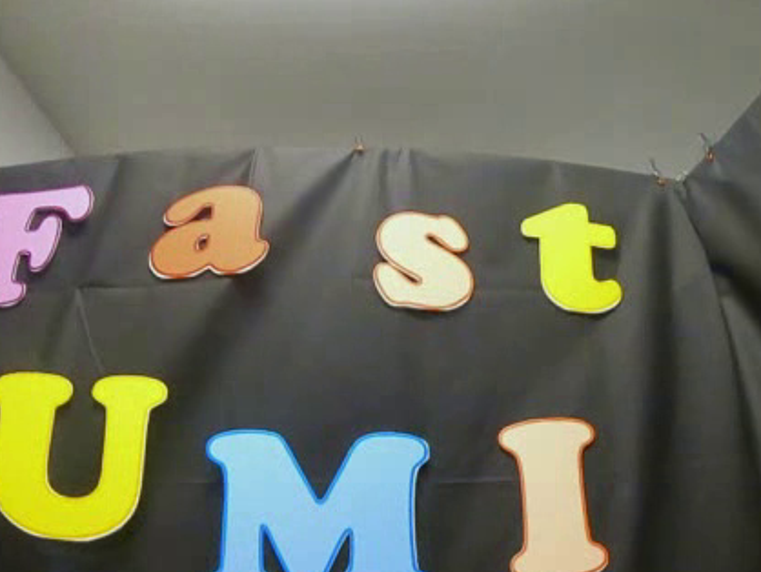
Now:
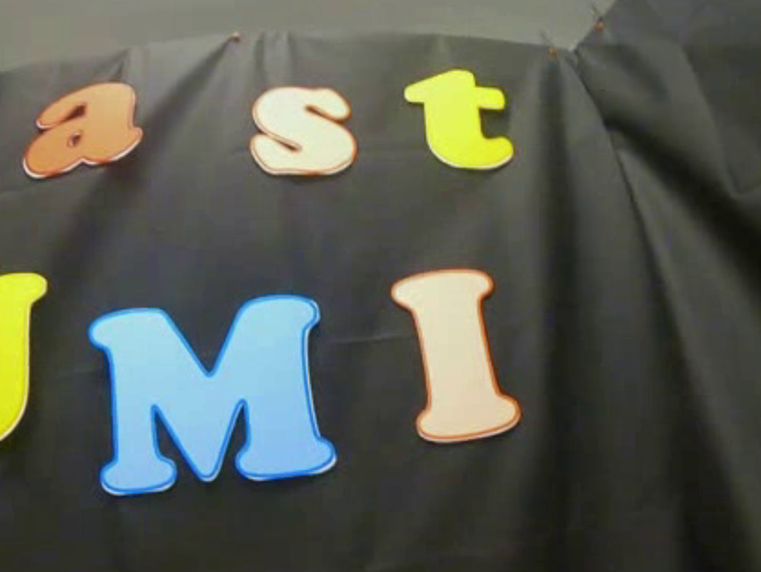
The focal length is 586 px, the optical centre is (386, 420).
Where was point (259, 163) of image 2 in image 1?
[380, 293]
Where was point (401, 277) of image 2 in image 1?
[509, 423]
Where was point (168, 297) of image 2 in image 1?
[285, 421]
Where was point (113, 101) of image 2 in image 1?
[240, 207]
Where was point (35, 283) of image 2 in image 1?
[156, 389]
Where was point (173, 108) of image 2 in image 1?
[299, 222]
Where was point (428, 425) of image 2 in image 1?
[521, 566]
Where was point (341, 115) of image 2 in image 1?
[460, 247]
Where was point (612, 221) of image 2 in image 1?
[711, 369]
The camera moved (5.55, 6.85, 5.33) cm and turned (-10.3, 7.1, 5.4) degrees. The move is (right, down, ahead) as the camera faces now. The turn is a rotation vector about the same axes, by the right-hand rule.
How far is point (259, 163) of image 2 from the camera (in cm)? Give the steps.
Same point in image 1: (380, 293)
Lens distortion: too large to triangulate
Depth ≈ 89.1 cm
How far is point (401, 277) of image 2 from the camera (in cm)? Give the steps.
Same point in image 1: (509, 423)
Lens distortion: too large to triangulate
Depth ≈ 90.1 cm
